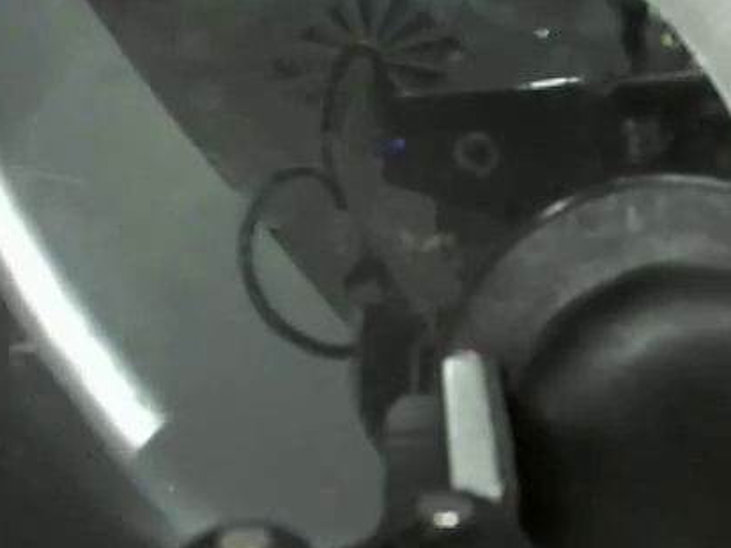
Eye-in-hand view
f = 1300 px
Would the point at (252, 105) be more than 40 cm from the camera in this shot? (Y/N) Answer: N.
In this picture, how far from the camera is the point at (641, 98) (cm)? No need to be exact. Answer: 20
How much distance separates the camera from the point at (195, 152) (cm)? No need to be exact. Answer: 20
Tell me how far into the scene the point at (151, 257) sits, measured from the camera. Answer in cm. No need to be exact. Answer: 20
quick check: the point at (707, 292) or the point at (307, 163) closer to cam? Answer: point at (707, 292)
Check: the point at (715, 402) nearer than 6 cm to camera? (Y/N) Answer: N.
